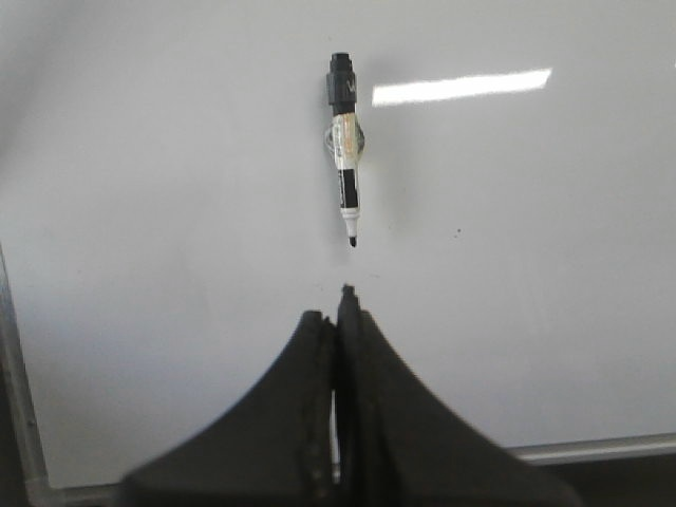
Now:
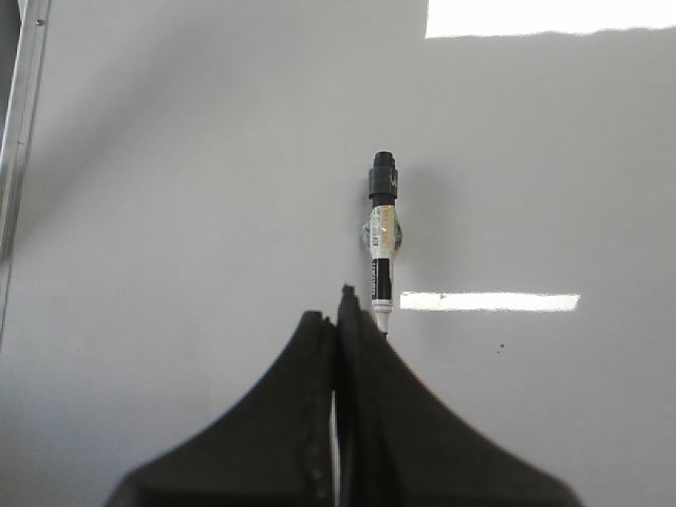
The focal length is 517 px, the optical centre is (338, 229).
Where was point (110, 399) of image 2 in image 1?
[120, 309]
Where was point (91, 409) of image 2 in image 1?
[105, 319]
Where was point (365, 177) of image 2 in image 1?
[323, 79]
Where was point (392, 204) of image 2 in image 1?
[352, 110]
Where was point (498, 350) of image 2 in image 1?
[456, 234]
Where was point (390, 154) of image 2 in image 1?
[346, 56]
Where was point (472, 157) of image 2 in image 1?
[431, 44]
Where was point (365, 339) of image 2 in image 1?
on the gripper
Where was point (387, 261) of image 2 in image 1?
[351, 171]
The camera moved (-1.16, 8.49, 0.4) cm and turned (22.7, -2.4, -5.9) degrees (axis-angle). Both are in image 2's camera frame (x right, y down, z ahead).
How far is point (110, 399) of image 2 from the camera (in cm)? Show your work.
Same point in image 1: (120, 309)
Lens distortion: small
Corrected for the turn = (120, 309) rotated by (-22.7, 2.4, 5.9) degrees = (96, 514)
Shift in y = 514 − 399 = 115 px
Pixels from centre = 514 − 229 = 285 px
Depth = (focal length × move down − pixels from centre × move ahead) ÷ shift = (517 × 8.49 − 285 × 0.4) ÷ 115 = (4389.33 − 114) ÷ 115 = 4275.33 ÷ 115 = 37.2 cm
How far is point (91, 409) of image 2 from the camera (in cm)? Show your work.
Same point in image 1: (105, 319)
Lens distortion: small
Corrected for the turn = (105, 319) rotated by (-22.7, 2.4, 5.9) degrees = (77, 525)
Shift in y = 525 − 409 = 116 px
Pixels from centre = 525 − 229 = 296 px
Depth = (focal length × move down − pixels from centre × move ahead) ÷ shift = (517 × 8.49 − 296 × 0.4) ÷ 116 = (4389.33 − 118.4) ÷ 116 = 4270.93 ÷ 116 = 36.8 cm
